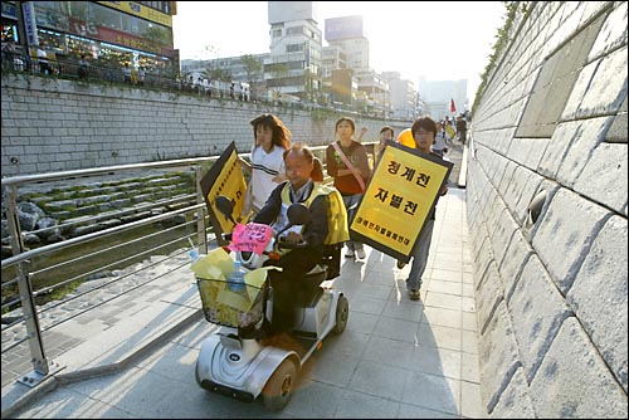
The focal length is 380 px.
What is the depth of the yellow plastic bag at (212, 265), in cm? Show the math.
Endpoints: (190, 267), (234, 267)
Real size ≈ 24.5 cm
Size in pixels = 234 - 190 = 44 px
Depth = focal length · real size / size in pixels = 380 · 24.5 / 44 = 211.6 cm
